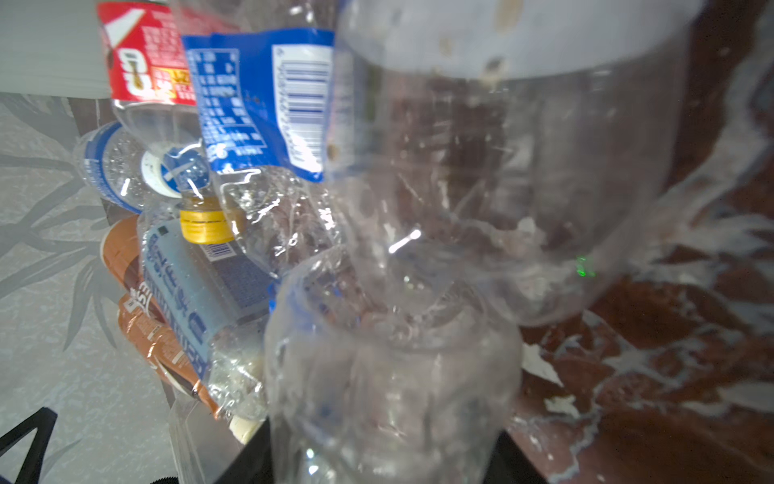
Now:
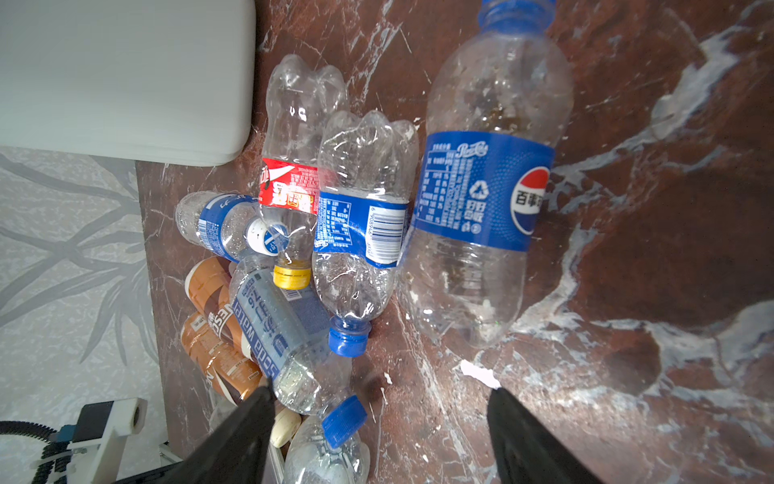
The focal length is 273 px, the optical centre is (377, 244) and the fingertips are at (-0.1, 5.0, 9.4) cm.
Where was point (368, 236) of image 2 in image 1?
[281, 117]
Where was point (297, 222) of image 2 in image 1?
[187, 128]
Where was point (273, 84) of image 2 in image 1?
out of view
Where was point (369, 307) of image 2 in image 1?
[317, 257]
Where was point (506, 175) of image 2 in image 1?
out of view
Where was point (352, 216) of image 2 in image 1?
[244, 78]
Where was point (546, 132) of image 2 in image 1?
out of view
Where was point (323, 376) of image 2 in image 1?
[264, 369]
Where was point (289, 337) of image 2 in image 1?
[207, 315]
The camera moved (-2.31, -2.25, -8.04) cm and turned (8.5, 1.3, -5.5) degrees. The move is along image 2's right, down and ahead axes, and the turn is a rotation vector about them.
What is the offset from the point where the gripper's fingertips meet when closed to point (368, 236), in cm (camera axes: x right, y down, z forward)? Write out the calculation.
Same point in image 1: (281, 117)
Lens distortion: small
With the camera's turn undone = (281, 117) rotated by (-8.5, -1.3, 5.5) degrees = (290, 154)
Parallax in y = 154 − 236 = -82 px
Pixels from centre = 154 − 244 = -90 px
Depth = (focal length × move down − pixels from centre × move ahead) / parallax = (273 × (-2.25) − (-90) × (-8.04)) / (-82) = (-614.25 − 723.6) / (-82) = -1337.85 / (-82) = 16.3 cm
Right of the camera = (x − centre x) × depth / focal length = (368 − 377) × 16.3 / 273 = -0.5 cm
Down from the camera = (y − centre y) × depth / focal length = (236 − 244) × 16.3 / 273 = -0.5 cm
Offset = (right, down, depth) − fingertips = (-0.5, -0.5, 16.3) − (-0.1, 5.0, 9.4) = (-0.4, -5.5, 6.9) cm
Between the fingers? no
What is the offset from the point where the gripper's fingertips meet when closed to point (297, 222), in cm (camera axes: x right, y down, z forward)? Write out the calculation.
Same point in image 1: (187, 128)
Lens distortion: small
With the camera's turn undone = (187, 128) rotated by (-8.5, -1.3, 5.5) degrees = (198, 155)
Parallax in x = 198 − 297 = -99 px
Pixels from centre = 198 − 377 = -179 px
Depth = (focal length × move right − pixels from centre × move ahead) / parallax = (273 × (-2.31) − (-179) × (-8.04)) / (-99) = (-630.63 − 1439.16) / (-99) = -2069.79 / (-99) = 20.9 cm
Right of the camera = (x − centre x) × depth / focal length = (297 − 377) × 20.9 / 273 = -6.1 cm
Down from the camera = (y − centre y) × depth / focal length = (222 − 244) × 20.9 / 273 = -1.7 cm
Offset = (right, down, depth) − fingertips = (-6.1, -1.7, 20.9) − (-0.1, 5.0, 9.4) = (-6.0, -6.7, 11.5) cm
Between the fingers? no
